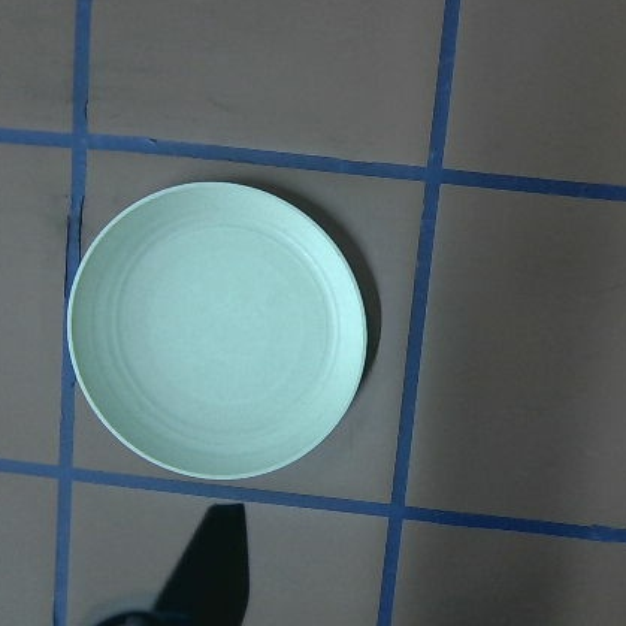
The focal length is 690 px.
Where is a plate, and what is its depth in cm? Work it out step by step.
Position in the image: (218, 318)
Opposite edges: (149, 196), (284, 465)
Size in the image = √((284 - 149)² + (465 - 196)²) = 301 px
True size ≈ 20.1 cm
Distance = focal length × true size / size in the image = 690 × 20.1 / 301 = 46.1 cm
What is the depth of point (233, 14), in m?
0.458
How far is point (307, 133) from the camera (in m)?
0.466
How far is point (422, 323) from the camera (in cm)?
47.9
